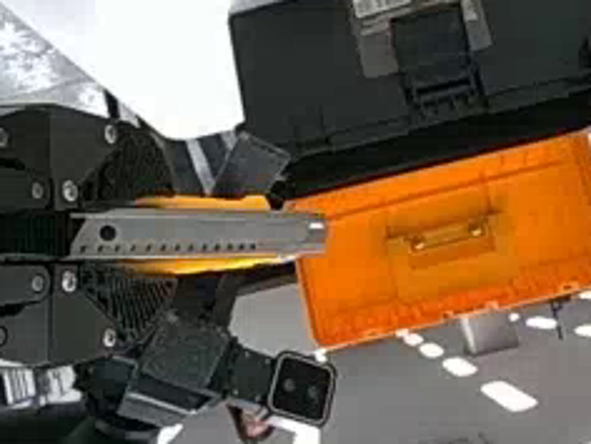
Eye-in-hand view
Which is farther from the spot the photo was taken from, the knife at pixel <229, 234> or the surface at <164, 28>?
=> the surface at <164, 28>
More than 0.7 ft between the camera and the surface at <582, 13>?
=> yes
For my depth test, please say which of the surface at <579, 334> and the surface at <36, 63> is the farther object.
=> the surface at <579, 334>
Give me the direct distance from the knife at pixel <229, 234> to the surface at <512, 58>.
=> about 1.1 ft
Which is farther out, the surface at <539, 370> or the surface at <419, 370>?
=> the surface at <419, 370>
